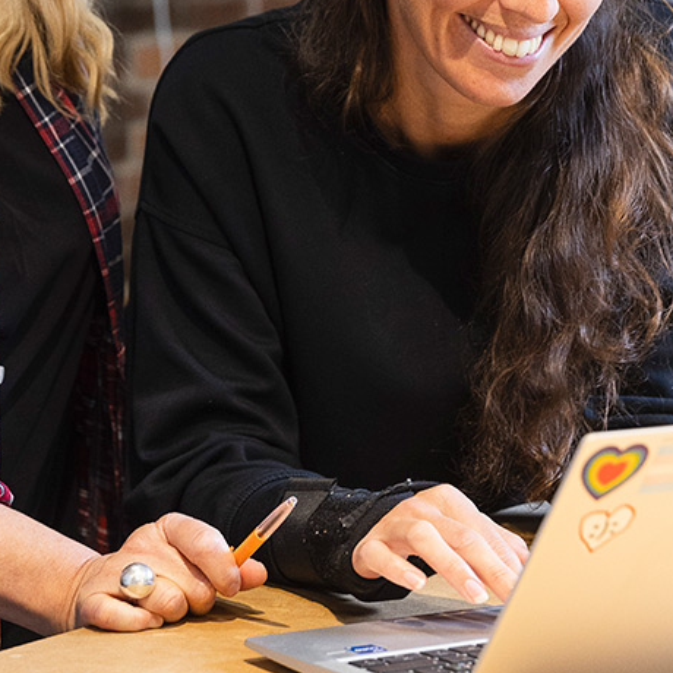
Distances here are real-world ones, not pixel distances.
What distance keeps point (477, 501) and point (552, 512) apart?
2.15 ft

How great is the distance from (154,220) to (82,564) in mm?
345

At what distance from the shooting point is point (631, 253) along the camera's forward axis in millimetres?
1692

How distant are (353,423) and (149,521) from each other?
21cm

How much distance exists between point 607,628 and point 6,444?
0.73 meters

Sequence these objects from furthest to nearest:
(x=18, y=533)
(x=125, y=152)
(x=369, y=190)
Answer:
(x=125, y=152)
(x=369, y=190)
(x=18, y=533)

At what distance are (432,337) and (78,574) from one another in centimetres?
41

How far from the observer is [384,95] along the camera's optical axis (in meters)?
1.75

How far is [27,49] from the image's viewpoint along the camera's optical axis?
5.78ft

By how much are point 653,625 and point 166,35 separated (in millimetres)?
3653

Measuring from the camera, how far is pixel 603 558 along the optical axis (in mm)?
1070

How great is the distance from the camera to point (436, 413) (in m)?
1.70

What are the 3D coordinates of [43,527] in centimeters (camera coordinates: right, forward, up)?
(-20, 147, -13)

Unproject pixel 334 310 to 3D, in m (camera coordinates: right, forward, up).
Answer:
(0.00, 1.69, 0.02)

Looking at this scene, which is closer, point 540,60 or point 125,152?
point 540,60

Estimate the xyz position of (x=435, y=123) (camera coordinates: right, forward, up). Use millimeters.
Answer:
(83, 1752, 178)

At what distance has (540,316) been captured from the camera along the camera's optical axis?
1.67m

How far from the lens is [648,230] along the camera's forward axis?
5.59ft

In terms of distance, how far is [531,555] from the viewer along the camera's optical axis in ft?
3.41

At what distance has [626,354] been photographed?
168 cm

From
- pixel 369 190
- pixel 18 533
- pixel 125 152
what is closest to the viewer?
pixel 18 533

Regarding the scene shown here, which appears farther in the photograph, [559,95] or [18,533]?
[559,95]
